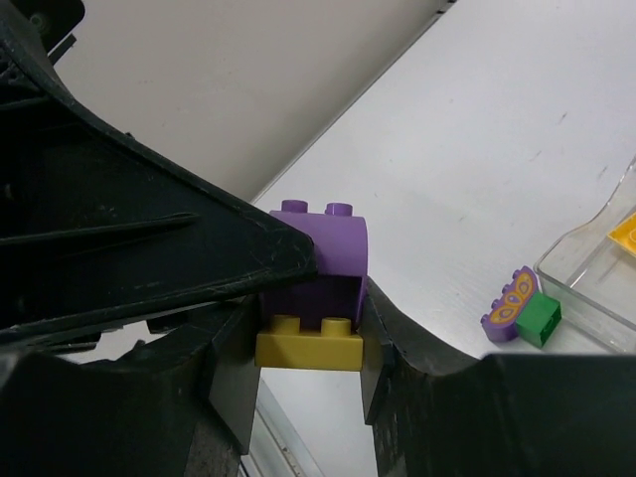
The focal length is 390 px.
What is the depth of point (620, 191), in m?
0.35
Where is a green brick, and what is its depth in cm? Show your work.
Location: (540, 317)
Opposite edges: (525, 340), (552, 298)
Size in the image = √((552 - 525)² + (340 - 298)²) = 50 px
True size ≈ 3.9 cm
Depth = focal length · true size / size in the image = 390 · 3.9 / 50 = 30.4 cm
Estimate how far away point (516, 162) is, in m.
0.42
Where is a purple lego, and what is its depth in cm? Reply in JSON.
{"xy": [336, 293], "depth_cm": 12.4}
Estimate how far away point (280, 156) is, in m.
0.66
